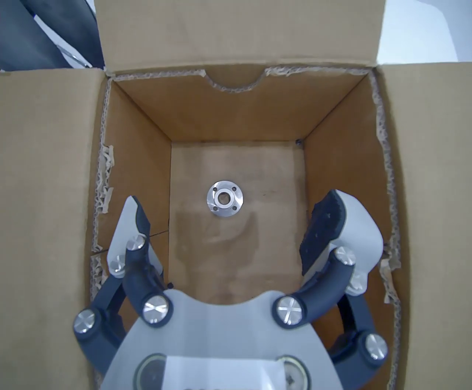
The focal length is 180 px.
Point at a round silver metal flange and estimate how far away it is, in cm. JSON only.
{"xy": [225, 199], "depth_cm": 27.8}
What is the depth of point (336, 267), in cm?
6.5
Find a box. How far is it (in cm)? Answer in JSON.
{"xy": [271, 98], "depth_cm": 17.6}
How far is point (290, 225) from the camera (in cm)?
26.9
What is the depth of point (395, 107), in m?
0.121
